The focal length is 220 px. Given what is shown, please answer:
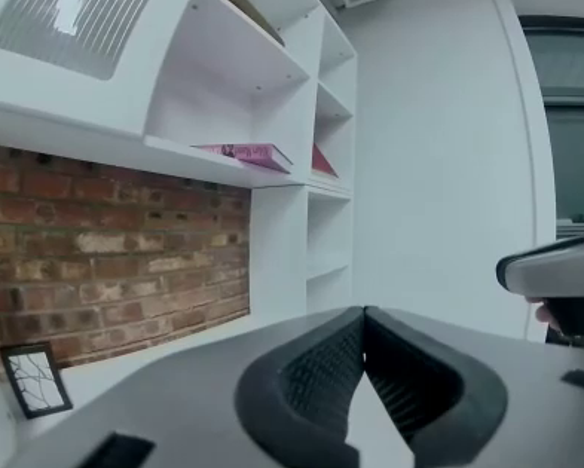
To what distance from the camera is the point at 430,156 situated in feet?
2.780

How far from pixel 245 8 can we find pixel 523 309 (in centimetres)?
141.1

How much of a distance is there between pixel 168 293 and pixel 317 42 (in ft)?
2.847

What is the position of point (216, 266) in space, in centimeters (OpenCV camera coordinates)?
(-24.7, 10.7, 75.4)

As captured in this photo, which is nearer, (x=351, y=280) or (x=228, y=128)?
(x=228, y=128)

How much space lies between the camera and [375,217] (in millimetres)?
1036

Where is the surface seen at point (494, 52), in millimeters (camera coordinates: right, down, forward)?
(935, -886, 574)

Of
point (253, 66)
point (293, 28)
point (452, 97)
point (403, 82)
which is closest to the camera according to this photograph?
point (253, 66)

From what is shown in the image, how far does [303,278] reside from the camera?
2.012ft

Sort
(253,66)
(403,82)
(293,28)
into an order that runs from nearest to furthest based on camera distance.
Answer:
1. (253,66)
2. (293,28)
3. (403,82)

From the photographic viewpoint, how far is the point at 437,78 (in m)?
0.777

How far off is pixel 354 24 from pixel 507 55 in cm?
97.7

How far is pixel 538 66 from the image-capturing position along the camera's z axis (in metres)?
0.583

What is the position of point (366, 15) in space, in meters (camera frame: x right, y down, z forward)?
(0.385, -1.406, 0.984)

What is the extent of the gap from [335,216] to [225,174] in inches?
17.63

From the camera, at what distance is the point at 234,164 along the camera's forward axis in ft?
1.373

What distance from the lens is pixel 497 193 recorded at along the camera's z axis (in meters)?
0.679

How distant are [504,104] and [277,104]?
1005 millimetres

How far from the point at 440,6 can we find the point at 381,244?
1.447 metres

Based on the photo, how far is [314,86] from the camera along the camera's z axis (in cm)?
57.3

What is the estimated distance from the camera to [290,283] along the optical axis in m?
0.641

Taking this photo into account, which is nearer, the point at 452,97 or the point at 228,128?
the point at 228,128

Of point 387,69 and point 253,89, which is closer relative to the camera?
point 253,89
